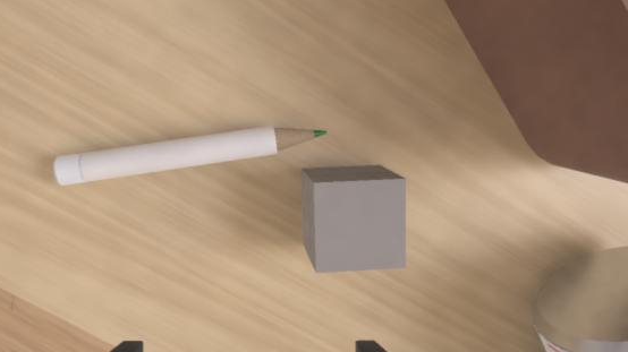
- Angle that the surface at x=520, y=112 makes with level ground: 90°
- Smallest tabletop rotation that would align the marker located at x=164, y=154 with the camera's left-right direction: 7°
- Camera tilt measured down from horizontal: 77°
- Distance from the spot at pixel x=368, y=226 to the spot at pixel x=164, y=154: 3.5 inches
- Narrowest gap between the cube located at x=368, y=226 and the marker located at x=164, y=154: 0.4 inches
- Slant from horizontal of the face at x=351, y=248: 0°
